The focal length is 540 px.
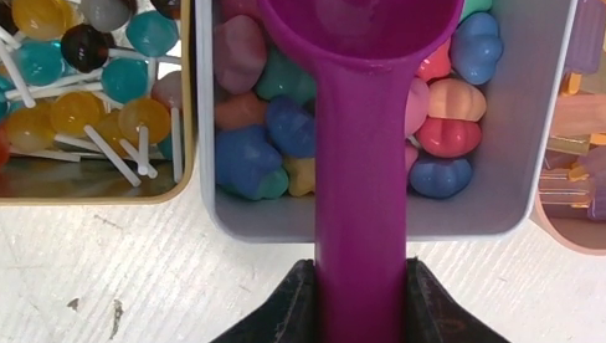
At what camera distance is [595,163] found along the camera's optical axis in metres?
0.194

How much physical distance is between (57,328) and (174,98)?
10.3 cm

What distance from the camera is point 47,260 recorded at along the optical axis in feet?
0.668

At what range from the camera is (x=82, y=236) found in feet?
0.665

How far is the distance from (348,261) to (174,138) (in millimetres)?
75

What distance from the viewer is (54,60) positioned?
17.4 cm

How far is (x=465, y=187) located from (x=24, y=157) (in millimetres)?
149

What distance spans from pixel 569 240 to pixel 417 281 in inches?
3.75

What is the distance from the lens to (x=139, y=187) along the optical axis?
0.163 metres

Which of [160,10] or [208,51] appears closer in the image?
[208,51]

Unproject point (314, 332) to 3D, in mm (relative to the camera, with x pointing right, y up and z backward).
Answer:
(3, -35, -116)

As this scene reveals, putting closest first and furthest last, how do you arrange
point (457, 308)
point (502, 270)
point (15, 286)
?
point (457, 308), point (15, 286), point (502, 270)

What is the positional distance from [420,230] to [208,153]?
3.07 inches

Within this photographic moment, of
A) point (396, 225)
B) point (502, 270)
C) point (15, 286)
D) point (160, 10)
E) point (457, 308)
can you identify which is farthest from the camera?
point (502, 270)

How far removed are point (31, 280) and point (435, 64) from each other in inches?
6.47

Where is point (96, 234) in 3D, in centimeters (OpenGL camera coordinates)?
(-7.4, -2.3, -20.3)

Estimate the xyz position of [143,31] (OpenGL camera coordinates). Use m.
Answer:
(-0.048, 0.042, -0.174)

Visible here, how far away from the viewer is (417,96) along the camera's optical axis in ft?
0.605

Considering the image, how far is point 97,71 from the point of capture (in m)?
0.178

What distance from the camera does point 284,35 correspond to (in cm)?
13.2

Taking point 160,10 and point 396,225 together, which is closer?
point 396,225

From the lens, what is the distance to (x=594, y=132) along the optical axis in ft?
0.619

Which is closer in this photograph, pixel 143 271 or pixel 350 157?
pixel 350 157
